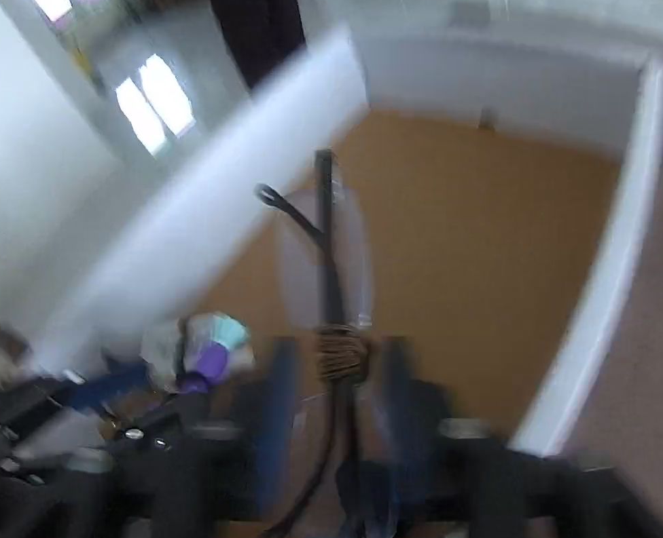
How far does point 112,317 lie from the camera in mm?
290

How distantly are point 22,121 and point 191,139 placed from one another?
1.20 metres

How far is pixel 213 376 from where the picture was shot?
0.25 meters

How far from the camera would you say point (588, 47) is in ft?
0.75

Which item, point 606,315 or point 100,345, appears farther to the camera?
point 100,345

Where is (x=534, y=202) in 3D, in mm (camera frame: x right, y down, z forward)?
(153, -48, 286)

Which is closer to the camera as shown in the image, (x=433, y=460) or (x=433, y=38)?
(x=433, y=460)

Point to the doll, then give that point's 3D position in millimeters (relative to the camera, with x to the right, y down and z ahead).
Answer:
(209,354), at (-78, 56, 258)

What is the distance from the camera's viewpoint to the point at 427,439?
81 mm

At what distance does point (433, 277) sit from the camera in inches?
11.23

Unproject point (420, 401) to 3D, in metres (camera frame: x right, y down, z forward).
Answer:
(0.021, 0.031, 0.092)

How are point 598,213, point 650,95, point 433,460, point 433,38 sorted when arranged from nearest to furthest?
point 433,460
point 650,95
point 598,213
point 433,38

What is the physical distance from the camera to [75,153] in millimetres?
2120

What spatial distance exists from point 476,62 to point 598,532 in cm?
34.2

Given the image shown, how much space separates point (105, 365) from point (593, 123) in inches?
17.07

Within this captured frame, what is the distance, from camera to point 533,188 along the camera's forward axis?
11.53 inches

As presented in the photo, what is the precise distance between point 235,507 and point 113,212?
79.13 inches

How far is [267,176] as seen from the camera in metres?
0.35
